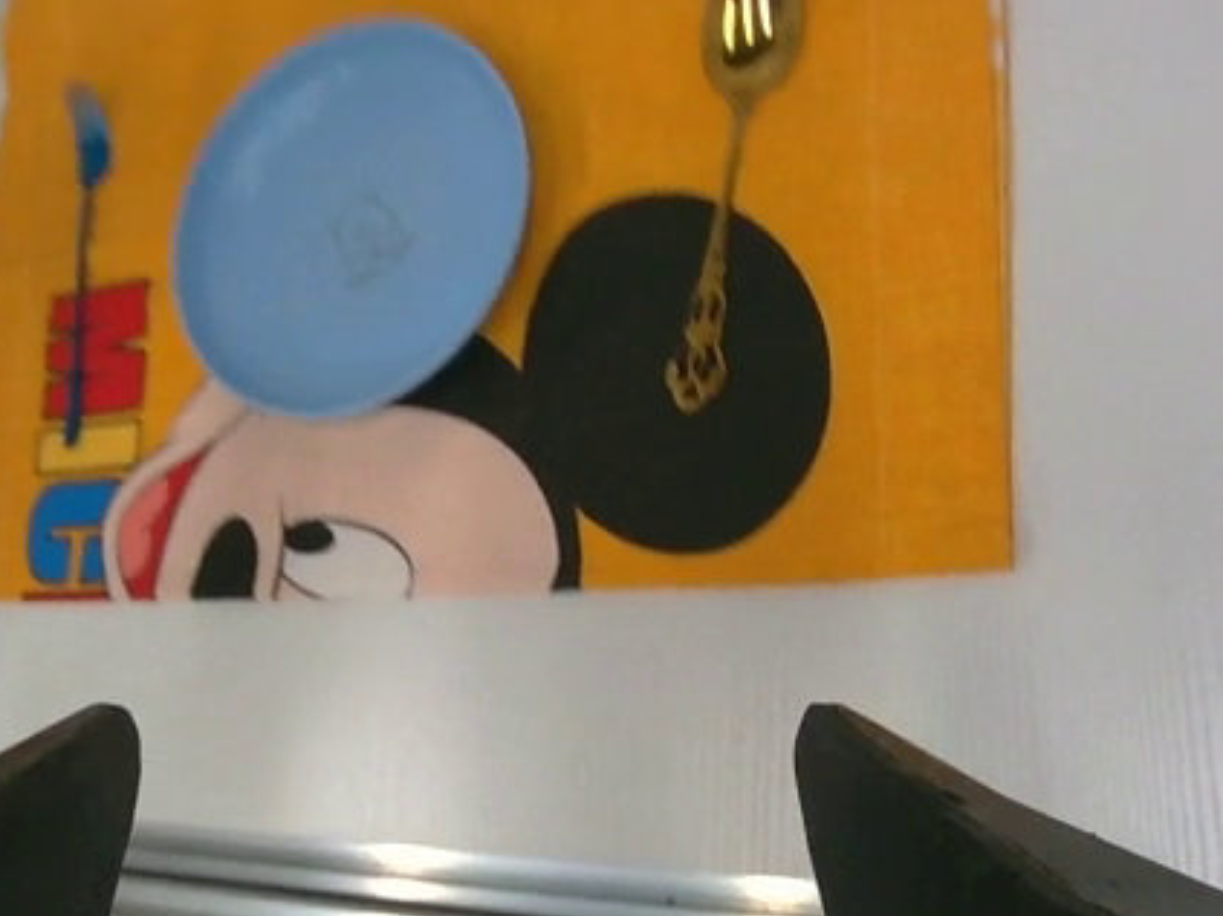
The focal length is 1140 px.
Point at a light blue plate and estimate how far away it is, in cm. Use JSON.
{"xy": [359, 186], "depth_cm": 56.4}
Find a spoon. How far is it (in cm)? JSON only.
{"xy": [753, 13], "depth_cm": 47.2}
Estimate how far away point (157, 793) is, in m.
0.565
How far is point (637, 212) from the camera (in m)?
0.502
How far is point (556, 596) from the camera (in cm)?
49.1
